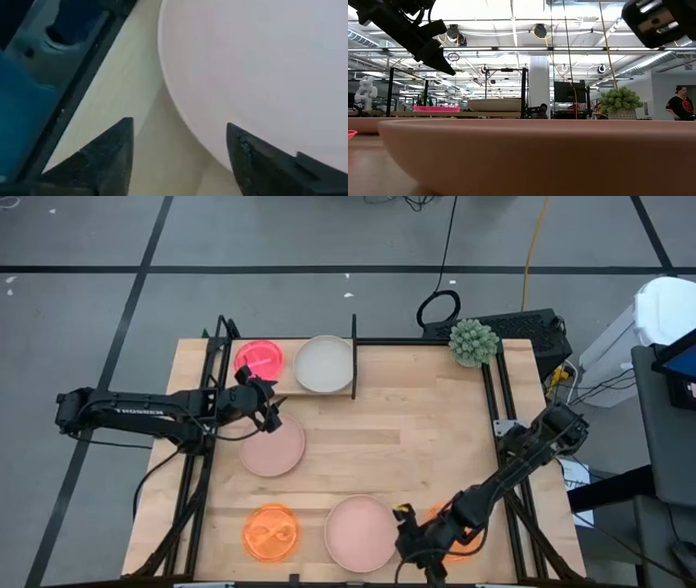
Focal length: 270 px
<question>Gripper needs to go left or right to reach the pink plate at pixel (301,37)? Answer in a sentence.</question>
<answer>Aligning the TCP with the pink plate at pixel (301,37) requires a shift to the right.</answer>
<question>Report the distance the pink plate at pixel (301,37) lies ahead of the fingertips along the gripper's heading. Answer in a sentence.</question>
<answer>The axial distance from the jaws to the pink plate at pixel (301,37) is 8.5 cm.</answer>
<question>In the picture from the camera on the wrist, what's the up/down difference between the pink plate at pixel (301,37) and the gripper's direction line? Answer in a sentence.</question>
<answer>Measured in the wrist cam image, the pink plate at pixel (301,37)'s vertical distance from the end effector's aim line is 1.9 cm up.</answer>
